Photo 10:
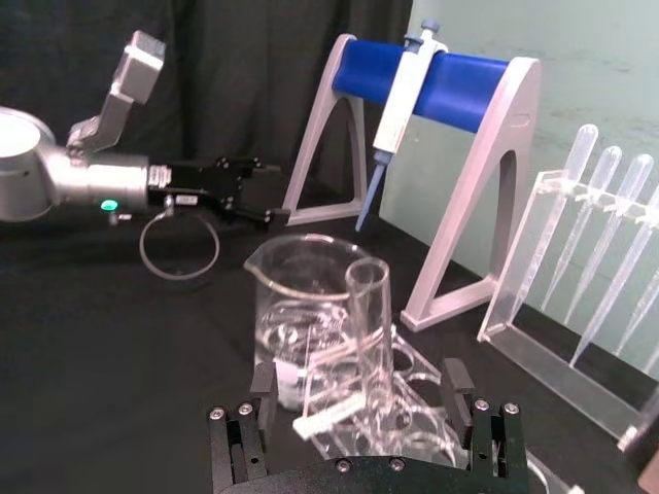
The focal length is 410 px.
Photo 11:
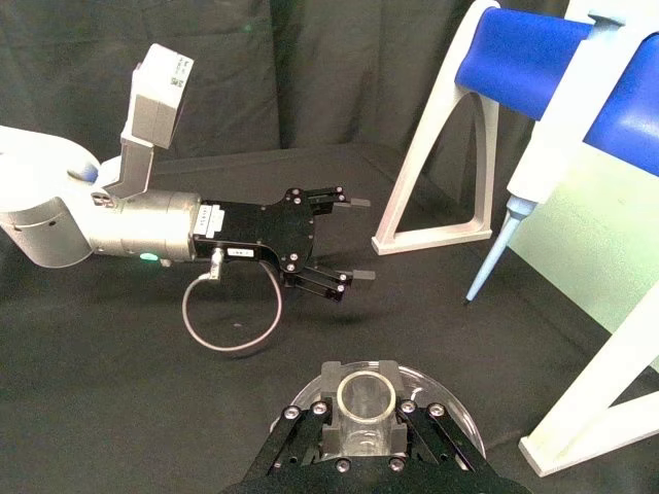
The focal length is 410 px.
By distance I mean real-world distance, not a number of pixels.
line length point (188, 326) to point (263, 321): 84 mm
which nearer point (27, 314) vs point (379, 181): point (27, 314)
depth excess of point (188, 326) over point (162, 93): 125 mm
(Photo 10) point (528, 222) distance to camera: 370 mm
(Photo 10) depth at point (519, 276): 401 mm
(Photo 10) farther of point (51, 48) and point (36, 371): point (51, 48)
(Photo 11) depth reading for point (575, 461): 298 mm
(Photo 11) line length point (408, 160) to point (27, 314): 426 mm
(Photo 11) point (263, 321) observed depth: 404 mm
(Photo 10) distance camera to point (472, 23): 795 mm
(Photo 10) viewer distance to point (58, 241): 510 mm
